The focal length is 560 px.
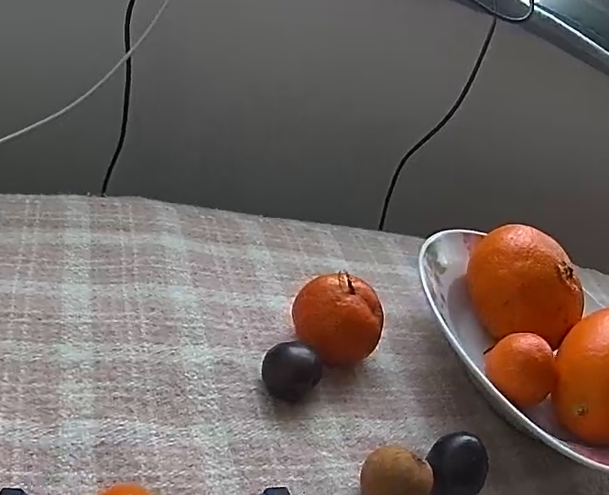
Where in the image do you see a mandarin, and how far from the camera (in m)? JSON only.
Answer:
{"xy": [336, 317], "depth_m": 0.238}

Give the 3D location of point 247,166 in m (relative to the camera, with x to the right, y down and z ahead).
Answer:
(-0.045, -0.068, 0.466)

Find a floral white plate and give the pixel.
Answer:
[452, 313]

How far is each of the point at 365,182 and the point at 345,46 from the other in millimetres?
129

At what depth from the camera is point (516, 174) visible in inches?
22.81

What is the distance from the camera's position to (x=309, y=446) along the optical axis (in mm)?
209

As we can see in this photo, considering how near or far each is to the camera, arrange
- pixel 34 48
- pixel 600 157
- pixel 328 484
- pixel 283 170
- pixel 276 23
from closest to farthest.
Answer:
pixel 328 484 → pixel 34 48 → pixel 276 23 → pixel 283 170 → pixel 600 157

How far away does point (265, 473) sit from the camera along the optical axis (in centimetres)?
18.9

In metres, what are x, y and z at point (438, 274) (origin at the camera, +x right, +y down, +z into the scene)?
(0.074, 0.013, 0.305)

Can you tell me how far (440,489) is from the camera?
203 mm

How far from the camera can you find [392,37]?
0.451 m

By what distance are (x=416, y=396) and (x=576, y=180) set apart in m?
0.482

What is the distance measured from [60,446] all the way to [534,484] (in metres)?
0.213

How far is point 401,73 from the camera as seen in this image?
1.545ft

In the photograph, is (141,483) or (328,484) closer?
(141,483)

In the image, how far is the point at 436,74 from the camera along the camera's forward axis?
483 mm

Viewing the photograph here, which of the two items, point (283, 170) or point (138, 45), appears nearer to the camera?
point (138, 45)

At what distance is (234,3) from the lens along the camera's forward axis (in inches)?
15.40

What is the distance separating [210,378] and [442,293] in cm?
14.2
